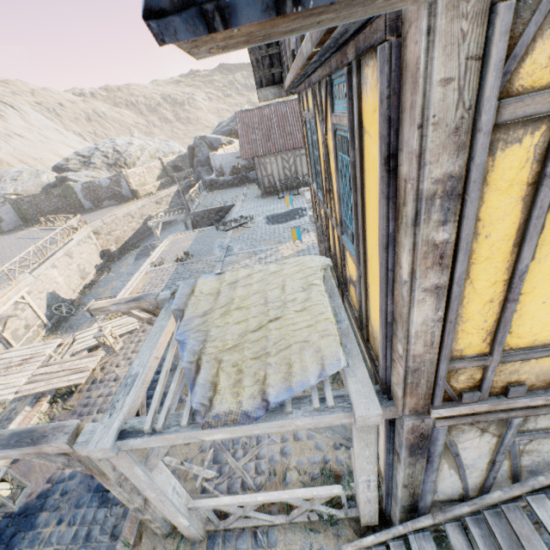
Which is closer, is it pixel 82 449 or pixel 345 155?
pixel 345 155

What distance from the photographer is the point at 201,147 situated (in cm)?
3556

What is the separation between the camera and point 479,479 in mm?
3176

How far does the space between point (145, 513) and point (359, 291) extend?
4.55 meters

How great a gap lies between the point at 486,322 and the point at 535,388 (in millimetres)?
1053

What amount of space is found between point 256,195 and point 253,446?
1970cm

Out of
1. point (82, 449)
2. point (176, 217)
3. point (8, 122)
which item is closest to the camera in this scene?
point (82, 449)

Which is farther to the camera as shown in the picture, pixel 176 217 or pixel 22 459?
pixel 176 217

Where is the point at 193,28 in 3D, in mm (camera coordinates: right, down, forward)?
(-214, -648, 724)

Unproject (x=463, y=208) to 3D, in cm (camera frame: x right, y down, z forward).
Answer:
(106, -37, 154)

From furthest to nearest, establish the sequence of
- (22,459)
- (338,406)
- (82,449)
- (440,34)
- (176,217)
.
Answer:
(176,217)
(22,459)
(82,449)
(338,406)
(440,34)

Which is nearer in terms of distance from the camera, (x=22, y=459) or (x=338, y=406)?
(x=338, y=406)

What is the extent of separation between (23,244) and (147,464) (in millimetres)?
29329

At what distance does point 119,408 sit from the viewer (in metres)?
3.20

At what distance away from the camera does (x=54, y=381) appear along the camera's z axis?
7.92m

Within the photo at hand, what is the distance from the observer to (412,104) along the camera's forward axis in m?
1.35

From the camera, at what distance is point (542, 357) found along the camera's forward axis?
84.7 inches

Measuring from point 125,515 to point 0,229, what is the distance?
39099 millimetres

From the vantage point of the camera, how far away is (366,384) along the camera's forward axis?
2.85 metres

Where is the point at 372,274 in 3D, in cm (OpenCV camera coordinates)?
(90, 0, 254)

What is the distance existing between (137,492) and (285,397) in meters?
3.05

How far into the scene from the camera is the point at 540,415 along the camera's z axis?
255 centimetres

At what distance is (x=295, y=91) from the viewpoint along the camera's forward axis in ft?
20.8
